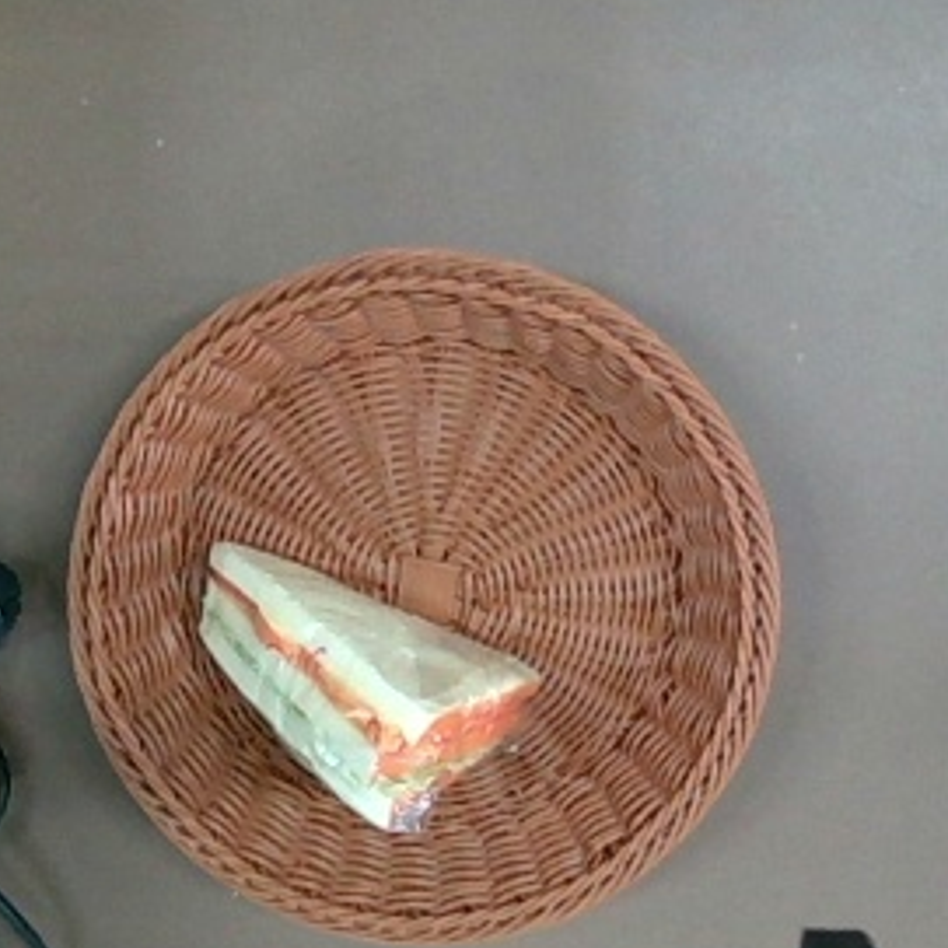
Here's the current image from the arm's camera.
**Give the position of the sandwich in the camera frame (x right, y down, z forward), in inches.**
-2.2, 2.5, 20.0

